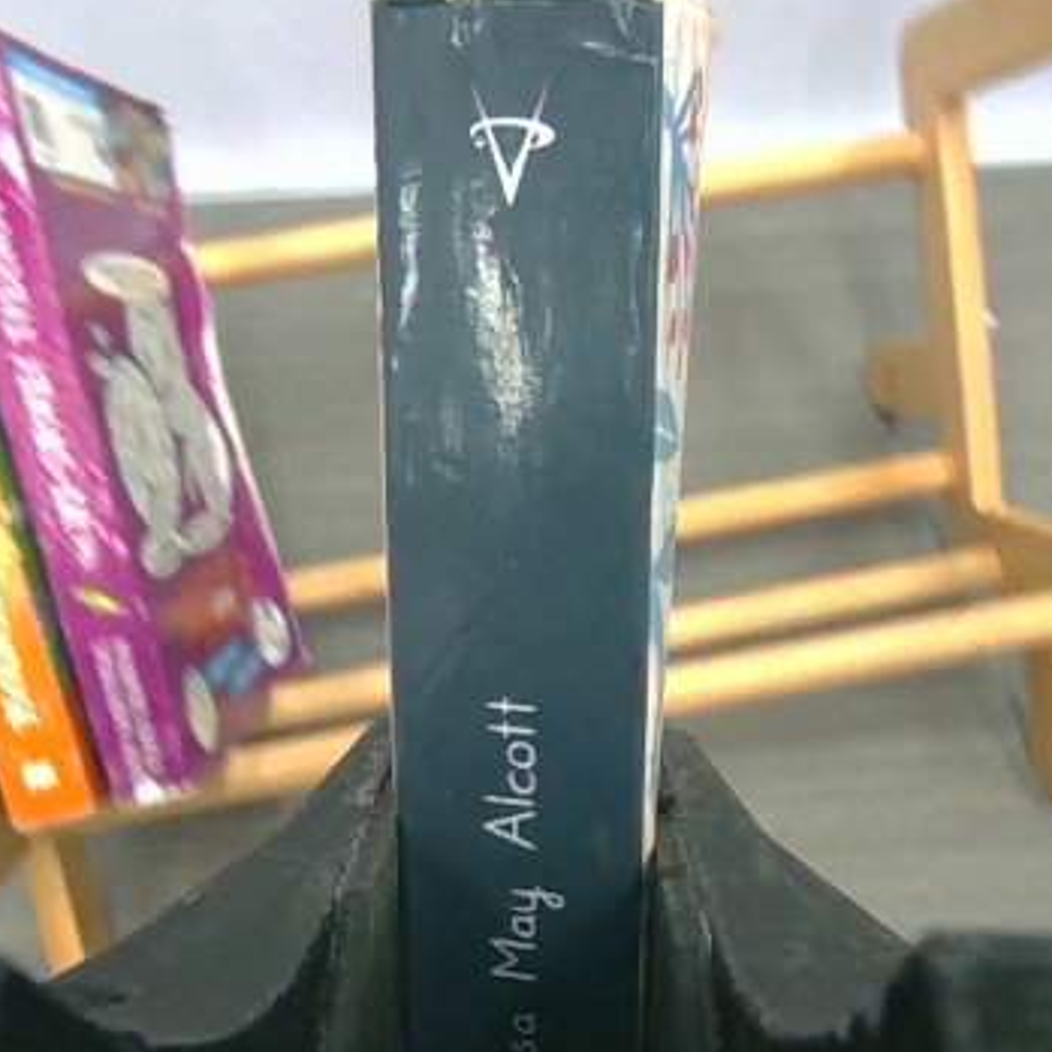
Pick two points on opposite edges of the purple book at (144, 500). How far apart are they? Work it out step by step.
Real span ≈ 19.2 cm
Opposite edges: (15, 40), (215, 754)
Span in pixels = √((215 - 15)² + (754 - 40)²) = 741 px
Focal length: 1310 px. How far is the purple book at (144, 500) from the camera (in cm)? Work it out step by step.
Depth = focal length · real span / span in pixels = 1310 · 19.2 / 741 = 33.9 cm
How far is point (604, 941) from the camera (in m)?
0.11
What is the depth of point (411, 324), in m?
0.10
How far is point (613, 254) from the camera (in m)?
0.10
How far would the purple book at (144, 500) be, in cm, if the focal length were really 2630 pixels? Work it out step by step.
Depth = focal length · real span / span in pixels = 2630 · 19.2 / 741 = 68.1 cm
